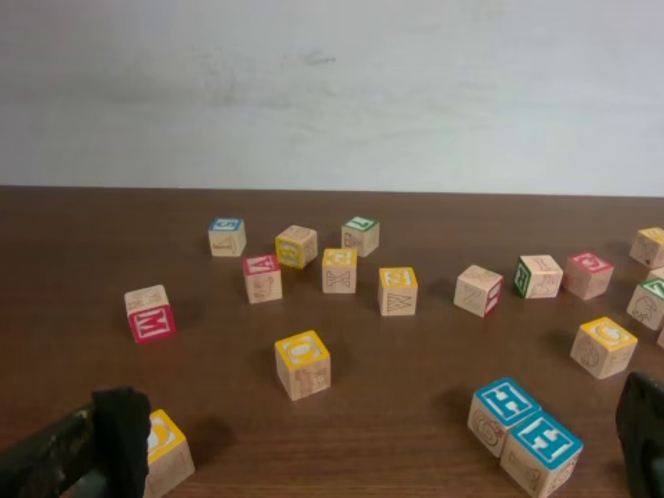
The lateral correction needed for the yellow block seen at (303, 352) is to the left.
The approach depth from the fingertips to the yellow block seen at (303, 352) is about 18 cm.
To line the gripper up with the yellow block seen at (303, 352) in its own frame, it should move 5 cm left and 13 cm down.
